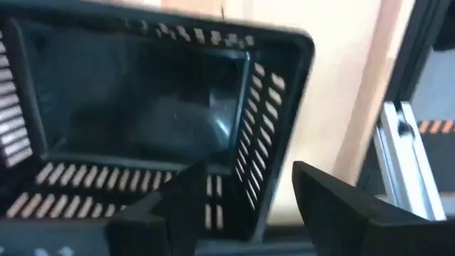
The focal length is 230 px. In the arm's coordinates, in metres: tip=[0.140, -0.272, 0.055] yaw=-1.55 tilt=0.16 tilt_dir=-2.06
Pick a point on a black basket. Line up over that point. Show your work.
Black basket: pixel (144, 92)
Where the gripper would land: (233, 123)
Offset right in the image: about -0.056 m
Offset up in the image: about 0.025 m
Image right, in the arm's axes = (cos(yaw), sin(yaw)) = (cos(-1.55), sin(-1.55)) = (0.021, -1.000)
Image up, in the arm's axes = (-sin(yaw), cos(yaw)) = (1.000, 0.021)
Move = offset right * image right + offset up * image up = -0.056 * (0.021, -1.000) + 0.025 * (1.000, 0.021) = (0.024, 0.057) m
Target = tip + move = (0.140, -0.272) + (0.024, 0.057) = (0.164, -0.215) m
Distance to move = sqrt(0.024^2 + 0.057^2) = 0.062 m
Lined up to begin with (within 0.02 m)? 0.062 >= 0.02, so no
